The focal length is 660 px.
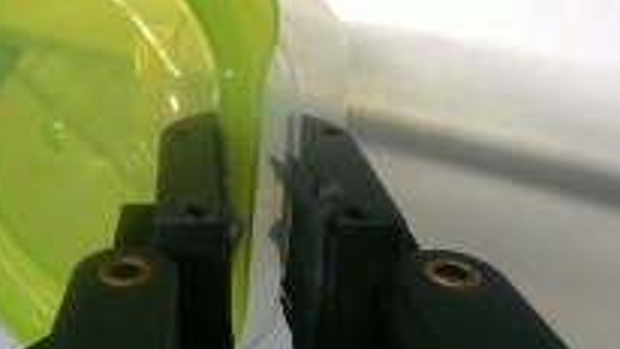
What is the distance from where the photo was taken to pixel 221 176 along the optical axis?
8.8cm

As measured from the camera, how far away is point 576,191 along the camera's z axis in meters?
0.357

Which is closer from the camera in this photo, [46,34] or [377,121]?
[46,34]

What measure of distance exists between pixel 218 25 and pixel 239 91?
0.039 feet

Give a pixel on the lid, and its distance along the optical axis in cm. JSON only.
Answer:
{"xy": [73, 109], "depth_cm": 13.6}

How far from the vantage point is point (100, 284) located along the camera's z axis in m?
0.067

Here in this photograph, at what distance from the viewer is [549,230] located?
351mm

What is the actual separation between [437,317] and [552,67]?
14.08 inches

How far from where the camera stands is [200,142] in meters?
0.097

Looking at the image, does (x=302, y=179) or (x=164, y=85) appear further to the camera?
(x=164, y=85)

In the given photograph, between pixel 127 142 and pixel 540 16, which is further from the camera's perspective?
pixel 540 16

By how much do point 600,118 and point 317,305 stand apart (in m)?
0.330

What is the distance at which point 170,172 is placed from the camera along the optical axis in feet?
0.285

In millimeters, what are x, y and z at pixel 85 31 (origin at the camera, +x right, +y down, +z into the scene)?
(-46, -30, 129)

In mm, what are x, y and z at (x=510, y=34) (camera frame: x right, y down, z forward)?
(116, -84, 412)

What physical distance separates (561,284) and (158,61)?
10.56 inches

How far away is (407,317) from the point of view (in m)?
0.071

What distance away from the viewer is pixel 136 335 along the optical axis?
0.195ft
